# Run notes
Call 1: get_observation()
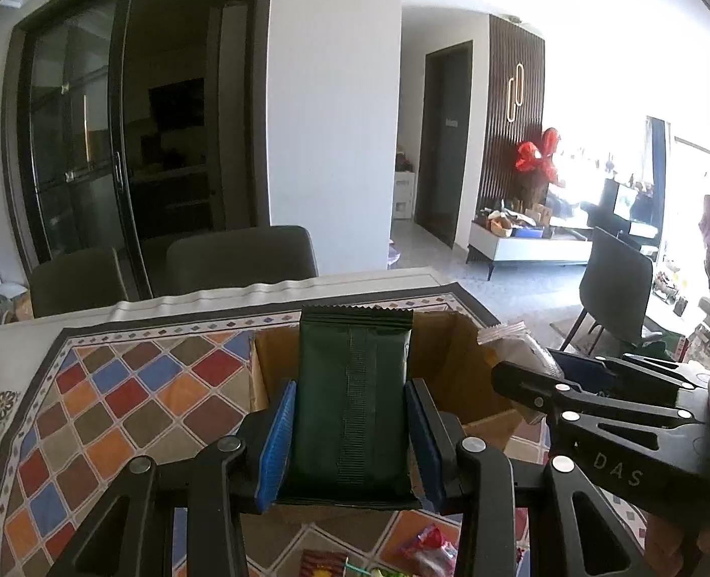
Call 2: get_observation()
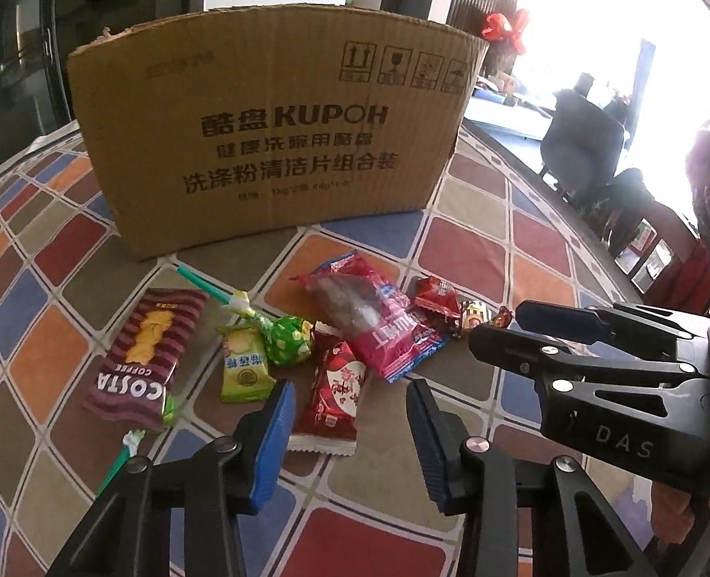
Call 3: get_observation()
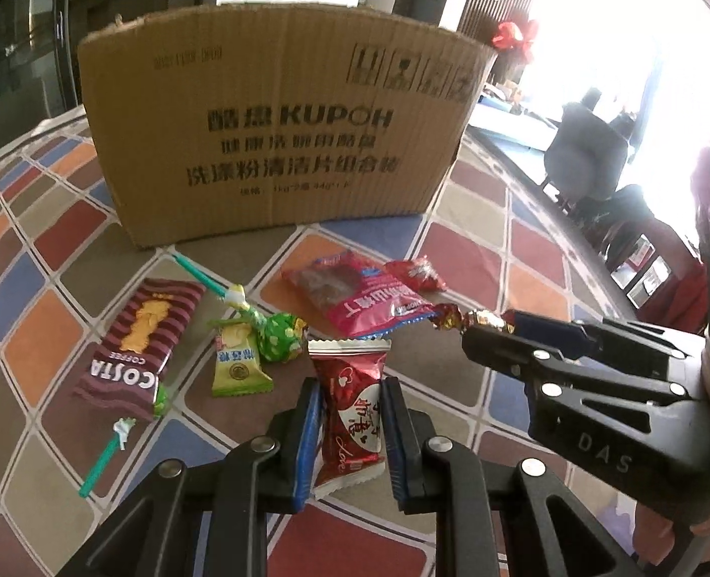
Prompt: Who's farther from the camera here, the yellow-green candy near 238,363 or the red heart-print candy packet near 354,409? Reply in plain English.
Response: Ranking the yellow-green candy near 238,363 and the red heart-print candy packet near 354,409 by depth, the farther comes out as the yellow-green candy.

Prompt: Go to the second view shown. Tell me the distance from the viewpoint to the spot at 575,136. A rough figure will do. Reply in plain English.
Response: The image puts the spot at 575,136 at a depth of 0.9 m.

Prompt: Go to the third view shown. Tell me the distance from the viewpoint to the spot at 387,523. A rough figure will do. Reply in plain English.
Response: Judging by eye, the spot at 387,523 is 0.1 m from the camera.

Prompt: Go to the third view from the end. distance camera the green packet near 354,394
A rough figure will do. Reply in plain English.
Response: The depth at the green packet near 354,394 is 0.1 m.

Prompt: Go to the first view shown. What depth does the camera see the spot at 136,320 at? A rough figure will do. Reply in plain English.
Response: The range from the camera to the spot at 136,320 is 0.5 m.

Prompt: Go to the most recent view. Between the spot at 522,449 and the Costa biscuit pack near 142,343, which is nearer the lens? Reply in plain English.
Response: Comparing the Costa biscuit pack near 142,343 and the spot at 522,449, the smaller distance from the camera belongs to the Costa biscuit pack near 142,343.

